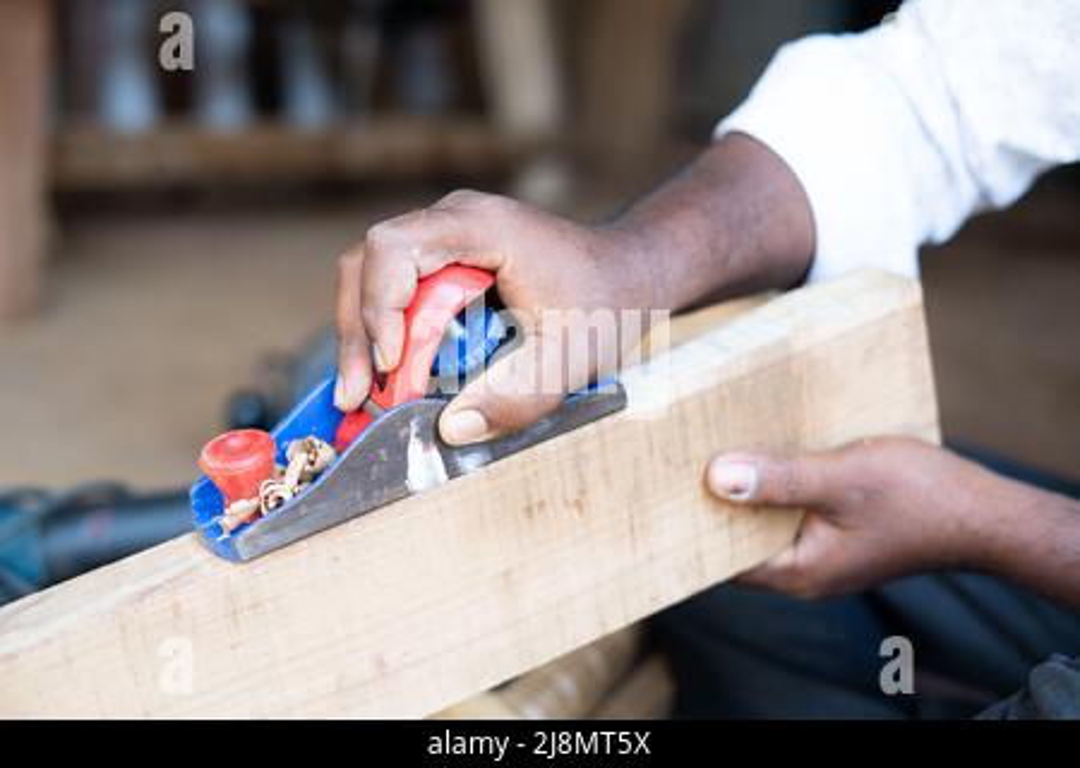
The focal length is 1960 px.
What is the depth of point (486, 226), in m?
0.99
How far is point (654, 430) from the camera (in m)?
1.00
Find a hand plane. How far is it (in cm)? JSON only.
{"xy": [392, 423], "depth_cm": 93.8}
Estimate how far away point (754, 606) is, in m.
1.29
